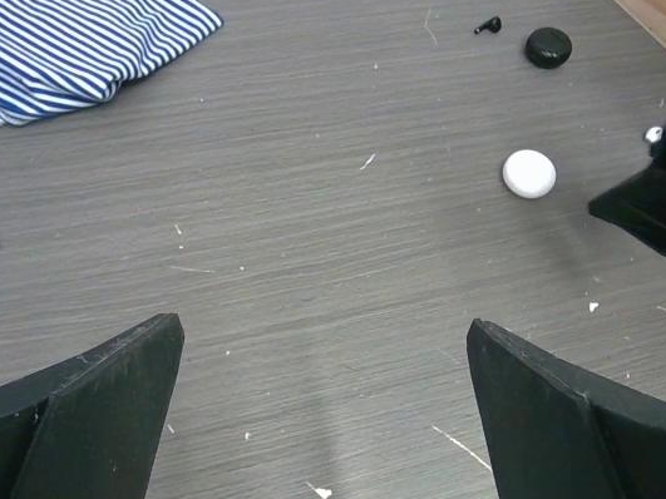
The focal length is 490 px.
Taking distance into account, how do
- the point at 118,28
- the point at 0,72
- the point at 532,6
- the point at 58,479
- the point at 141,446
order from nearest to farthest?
the point at 58,479, the point at 141,446, the point at 0,72, the point at 118,28, the point at 532,6

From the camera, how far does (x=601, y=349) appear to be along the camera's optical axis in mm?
411

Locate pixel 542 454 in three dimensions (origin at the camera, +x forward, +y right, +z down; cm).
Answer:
(9.6, 4.2, 4.1)

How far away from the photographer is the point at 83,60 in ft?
1.496

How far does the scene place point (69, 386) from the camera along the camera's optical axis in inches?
3.40

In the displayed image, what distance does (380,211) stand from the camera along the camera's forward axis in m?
0.450

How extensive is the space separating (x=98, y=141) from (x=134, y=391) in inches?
16.09

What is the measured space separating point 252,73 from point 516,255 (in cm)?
31.6

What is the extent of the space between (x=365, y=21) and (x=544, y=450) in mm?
544

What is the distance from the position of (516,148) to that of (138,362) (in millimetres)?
463

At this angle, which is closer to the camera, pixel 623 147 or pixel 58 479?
pixel 58 479

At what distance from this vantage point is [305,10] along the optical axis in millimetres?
552

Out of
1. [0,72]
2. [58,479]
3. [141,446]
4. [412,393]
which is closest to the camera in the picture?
[58,479]

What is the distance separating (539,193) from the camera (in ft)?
1.516

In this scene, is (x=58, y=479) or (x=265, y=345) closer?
(x=58, y=479)

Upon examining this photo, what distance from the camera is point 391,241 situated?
438 millimetres

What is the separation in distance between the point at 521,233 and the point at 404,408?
0.645ft

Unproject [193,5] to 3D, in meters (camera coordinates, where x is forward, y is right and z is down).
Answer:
(0.526, -0.148, -0.258)

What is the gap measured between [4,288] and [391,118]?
1.242 feet

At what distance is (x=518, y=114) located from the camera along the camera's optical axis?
0.515 meters

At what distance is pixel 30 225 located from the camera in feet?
1.361

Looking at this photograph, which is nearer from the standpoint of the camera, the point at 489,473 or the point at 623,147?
the point at 489,473

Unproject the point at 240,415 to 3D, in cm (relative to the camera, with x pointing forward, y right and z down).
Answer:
(36.3, -7.0, 12.5)
